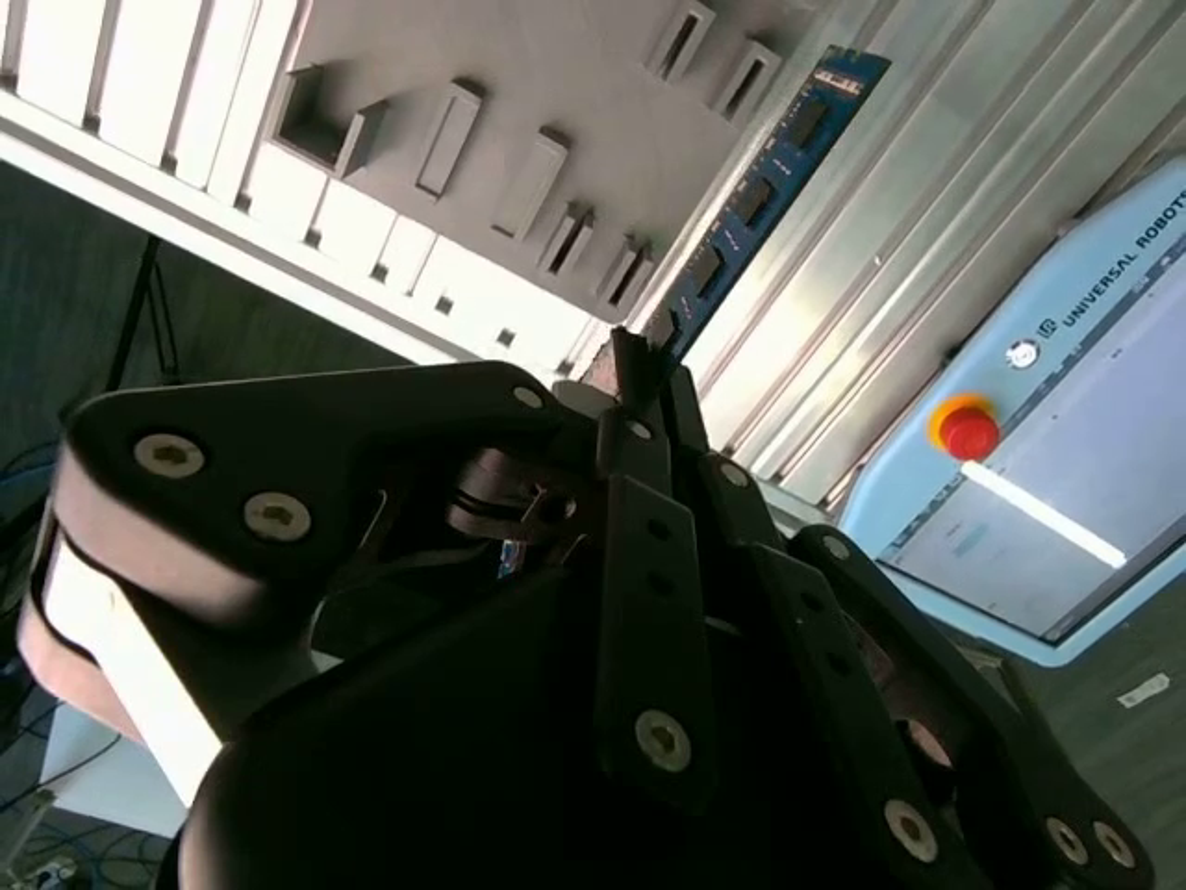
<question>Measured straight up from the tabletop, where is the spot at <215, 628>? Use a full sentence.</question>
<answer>The spot at <215, 628> is 0.347 metres above the tabletop.</answer>
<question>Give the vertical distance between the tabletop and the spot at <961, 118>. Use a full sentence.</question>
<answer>The spot at <961, 118> is 0.000 metres above the tabletop.</answer>
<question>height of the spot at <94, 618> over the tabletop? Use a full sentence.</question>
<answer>Measured up from the tabletop, the spot at <94, 618> is at 0.342 metres.</answer>
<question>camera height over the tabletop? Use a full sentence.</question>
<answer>The lens's height over the tabletop is 0.397 metres.</answer>
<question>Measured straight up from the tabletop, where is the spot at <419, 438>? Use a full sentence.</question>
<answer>The spot at <419, 438> is 0.315 metres above the tabletop.</answer>
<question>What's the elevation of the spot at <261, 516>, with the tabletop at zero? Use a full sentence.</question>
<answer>Relative to the tabletop, the height of the spot at <261, 516> is 0.339 metres.</answer>
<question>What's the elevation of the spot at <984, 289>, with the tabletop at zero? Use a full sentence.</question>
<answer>Relative to the tabletop, the height of the spot at <984, 289> is 0.000 metres.</answer>
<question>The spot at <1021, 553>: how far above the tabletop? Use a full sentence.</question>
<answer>The spot at <1021, 553> is 0.034 metres above the tabletop.</answer>
